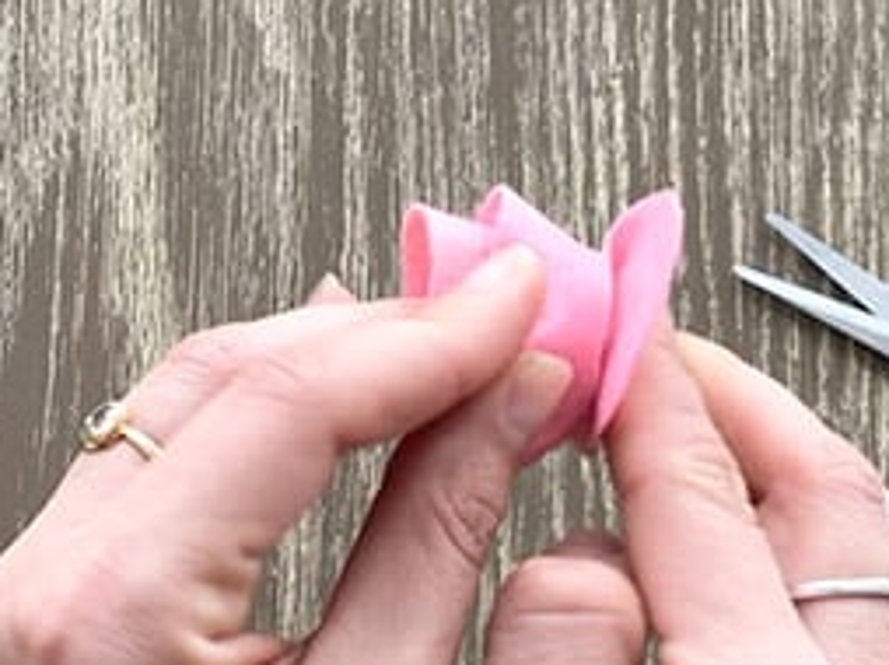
Operator: What distance separates point (778, 155) from the pink felt flower near (575, 299) in cm? Round it.
Robot: 12
Operator: What distance separates point (194, 481) from point (75, 351) in cm? Round it.
Robot: 14
Operator: Estimate the distance between the camera and the pink felt flower. Answer in cm. Round it.
Robot: 46
